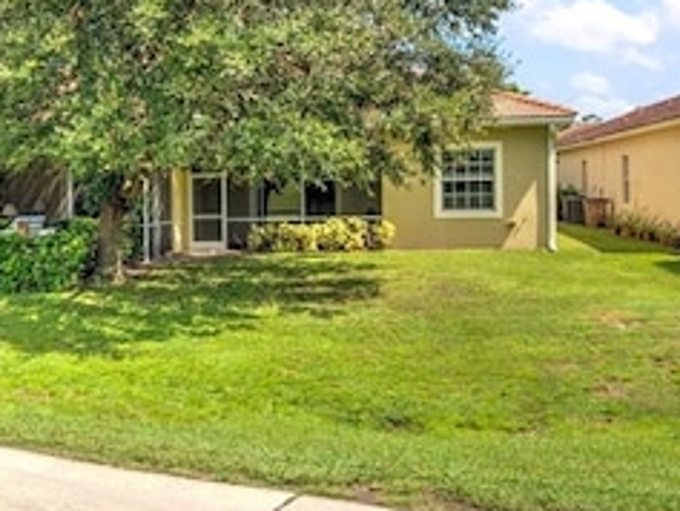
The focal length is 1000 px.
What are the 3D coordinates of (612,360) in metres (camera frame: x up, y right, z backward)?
(-0.96, 2.49, -9.86)

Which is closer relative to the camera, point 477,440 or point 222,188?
point 477,440

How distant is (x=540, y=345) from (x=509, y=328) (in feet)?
2.86

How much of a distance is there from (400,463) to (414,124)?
863 centimetres

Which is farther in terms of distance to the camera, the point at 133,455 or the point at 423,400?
the point at 423,400

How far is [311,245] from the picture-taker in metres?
20.9

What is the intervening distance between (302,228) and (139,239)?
3.52 m

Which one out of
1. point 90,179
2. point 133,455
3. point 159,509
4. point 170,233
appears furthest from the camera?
point 170,233

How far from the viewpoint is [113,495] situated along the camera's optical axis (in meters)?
5.35

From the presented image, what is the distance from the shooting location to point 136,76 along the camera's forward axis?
38.2 feet

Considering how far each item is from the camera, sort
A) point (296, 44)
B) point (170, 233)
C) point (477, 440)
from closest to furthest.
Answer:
point (477, 440) < point (296, 44) < point (170, 233)

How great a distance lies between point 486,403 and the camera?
8529 mm

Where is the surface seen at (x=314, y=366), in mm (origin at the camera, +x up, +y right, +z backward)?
(-1059, -273, -9786)

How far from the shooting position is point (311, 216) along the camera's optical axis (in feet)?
71.1

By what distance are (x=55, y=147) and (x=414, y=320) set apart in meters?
4.67

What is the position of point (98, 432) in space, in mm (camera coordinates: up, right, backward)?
(-1207, -1652, -6738)

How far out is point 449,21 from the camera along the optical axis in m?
15.4

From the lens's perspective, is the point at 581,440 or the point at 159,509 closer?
the point at 159,509

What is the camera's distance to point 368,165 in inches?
588

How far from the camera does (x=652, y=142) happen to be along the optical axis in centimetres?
2425

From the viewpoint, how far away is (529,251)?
20.1 meters

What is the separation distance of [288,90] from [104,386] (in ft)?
15.6

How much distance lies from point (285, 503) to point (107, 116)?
22.3ft
